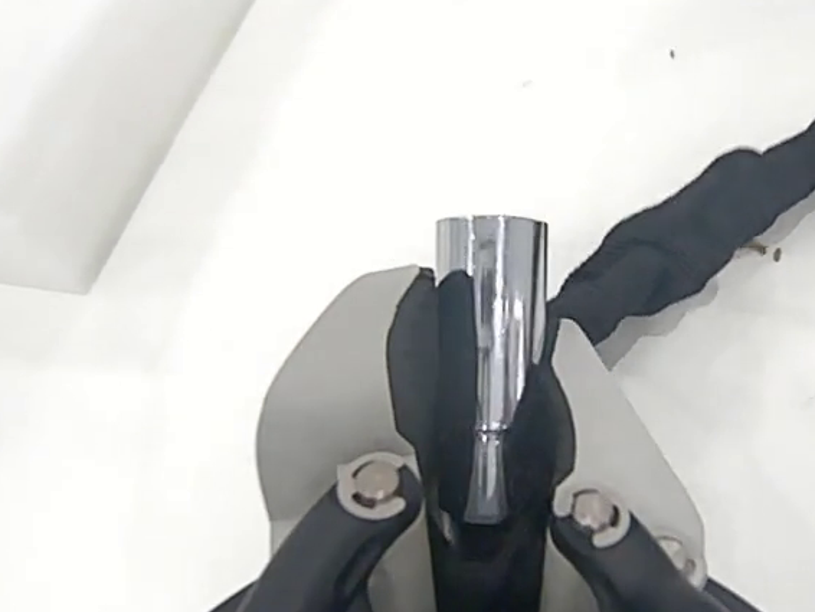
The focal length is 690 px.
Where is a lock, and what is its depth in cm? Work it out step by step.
Position in the image: (494, 303)
Edges: (491, 215), (491, 522)
Size in the image = 522 - 215 = 307 px
Real size ≈ 5.0 cm
Distance from the camera = focal length * real size / size in the image = 690 * 5.0 / 307 = 11.2 cm
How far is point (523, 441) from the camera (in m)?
0.112
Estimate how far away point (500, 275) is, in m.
0.111
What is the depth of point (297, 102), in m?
0.227
